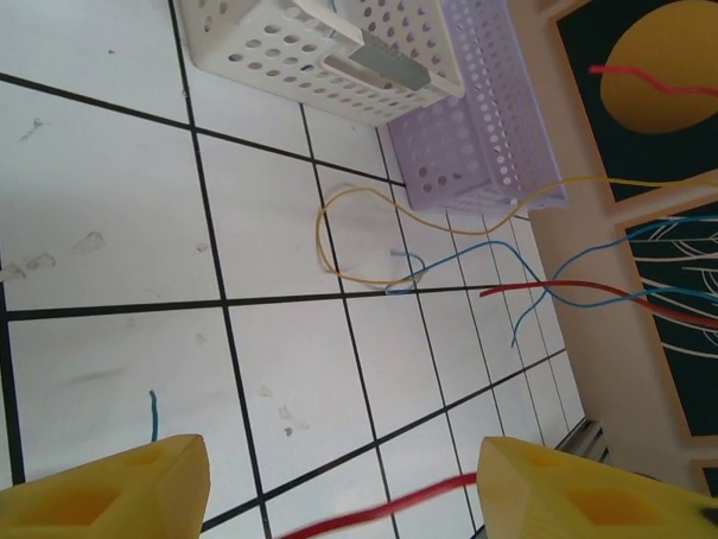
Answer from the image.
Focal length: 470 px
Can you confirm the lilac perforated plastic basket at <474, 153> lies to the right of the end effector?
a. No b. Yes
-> b
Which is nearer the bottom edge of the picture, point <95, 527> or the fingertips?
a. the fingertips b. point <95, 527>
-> b
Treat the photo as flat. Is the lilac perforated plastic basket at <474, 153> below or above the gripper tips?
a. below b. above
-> b
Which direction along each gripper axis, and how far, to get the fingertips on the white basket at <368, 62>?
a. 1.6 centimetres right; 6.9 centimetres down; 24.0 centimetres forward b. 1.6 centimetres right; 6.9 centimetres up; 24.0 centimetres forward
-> b
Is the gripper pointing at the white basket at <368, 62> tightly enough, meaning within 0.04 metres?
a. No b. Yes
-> a
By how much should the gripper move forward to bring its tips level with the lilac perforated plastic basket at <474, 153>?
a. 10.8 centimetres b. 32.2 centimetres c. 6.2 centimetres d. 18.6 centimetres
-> b
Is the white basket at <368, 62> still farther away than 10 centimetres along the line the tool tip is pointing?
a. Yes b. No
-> a
